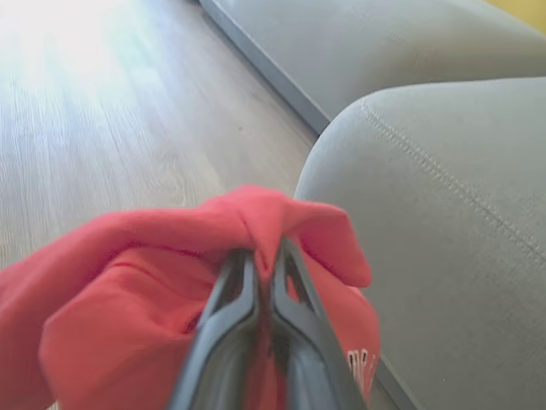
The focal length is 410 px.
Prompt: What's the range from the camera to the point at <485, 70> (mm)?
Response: Approximately 807 mm.

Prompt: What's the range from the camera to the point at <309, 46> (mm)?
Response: Approximately 956 mm.

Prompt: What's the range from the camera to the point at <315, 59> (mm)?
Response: Approximately 942 mm.

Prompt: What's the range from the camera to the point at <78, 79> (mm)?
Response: Approximately 1046 mm.

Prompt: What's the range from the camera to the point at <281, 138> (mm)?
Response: Approximately 1012 mm.

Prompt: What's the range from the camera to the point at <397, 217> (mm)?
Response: Approximately 446 mm.

